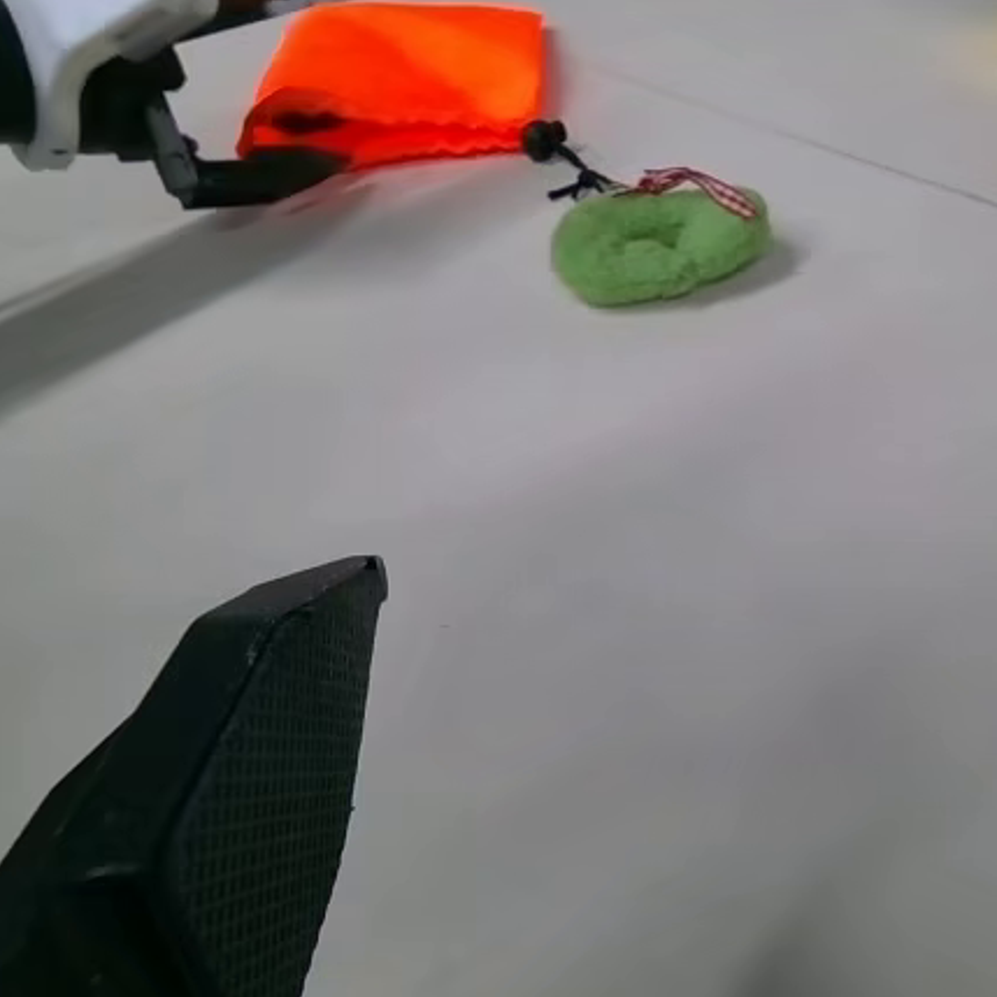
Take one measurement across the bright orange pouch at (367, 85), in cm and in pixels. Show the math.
Physical size: about 12.6 cm
Edges: (261, 85), (542, 85)
Size in pixels = 542 - 261 = 281 px
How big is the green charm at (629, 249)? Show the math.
Physical size: about 7.3 cm
Edges: (553, 254), (771, 240)
Size in pixels = sqrt((771 - 553)^2 + (254 - 240)^2) = 218 px
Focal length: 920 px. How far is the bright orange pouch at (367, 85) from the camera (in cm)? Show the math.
Distance from the camera = focal length * physical size / size in pixels = 920 * 12.6 / 281 = 41.3 cm
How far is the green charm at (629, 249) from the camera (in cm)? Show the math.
Distance from the camera = focal length * physical size / size in pixels = 920 * 7.3 / 218 = 30.8 cm
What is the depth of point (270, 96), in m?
0.396
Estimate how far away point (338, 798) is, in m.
0.083
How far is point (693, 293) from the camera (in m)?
0.306
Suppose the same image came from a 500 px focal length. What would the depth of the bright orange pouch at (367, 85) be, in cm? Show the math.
Distance from the camera = focal length * physical size / size in pixels = 500 * 12.6 / 281 = 22.4 cm
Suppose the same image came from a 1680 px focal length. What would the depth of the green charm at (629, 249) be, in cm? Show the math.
Distance from the camera = focal length * physical size / size in pixels = 1680 * 7.3 / 218 = 56.3 cm
